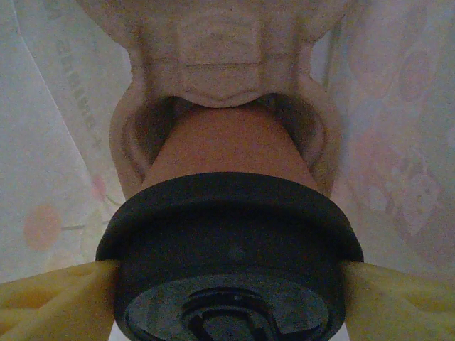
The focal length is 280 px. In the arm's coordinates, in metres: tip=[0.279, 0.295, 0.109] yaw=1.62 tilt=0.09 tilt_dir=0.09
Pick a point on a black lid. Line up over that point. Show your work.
Black lid: at (227, 220)
Going straight down, the gripper lands at: (230, 270)
Offset right in the image ≈ -0.001 m
Offset up in the image ≈ 0.028 m
Image right, in the arm's axes = (cos(yaw), sin(yaw)) = (cos(1.62), sin(1.62)) = (-0.049, 0.999)
Image up, in the arm's axes = (-sin(yaw), cos(yaw)) = (-0.999, -0.049)
Move = offset right * image right + offset up * image up = -0.001 * (-0.049, 0.999) + 0.028 * (-0.999, -0.049) = (-0.028, -0.002) m
Target = tip + move = (0.279, 0.295) + (-0.028, -0.002) = (0.251, 0.293) m
Distance to move = sqrt((-0.028)^2 + (-0.002)^2) = 0.028 m
Already lined up (within 0.02 m)? 0.028 >= 0.02, so no
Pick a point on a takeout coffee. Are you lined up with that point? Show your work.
Takeout coffee: at (227, 145)
Going straight down, the gripper lands at: (230, 270)
Offset right in the image ≈ -0.001 m
Offset up in the image ≈ 0.036 m
Image right, in the arm's axes = (cos(yaw), sin(yaw)) = (cos(1.62), sin(1.62)) = (-0.049, 0.999)
Image up, in the arm's axes = (-sin(yaw), cos(yaw)) = (-0.999, -0.049)
Move = offset right * image right + offset up * image up = -0.001 * (-0.049, 0.999) + 0.036 * (-0.999, -0.049) = (-0.036, -0.003) m
Target = tip + move = (0.279, 0.295) + (-0.036, -0.003) = (0.243, 0.292) m
Distance to move = sqrt((-0.036)^2 + (-0.003)^2) = 0.036 m
Lined up (within 0.02 m)? 0.036 >= 0.02, so no
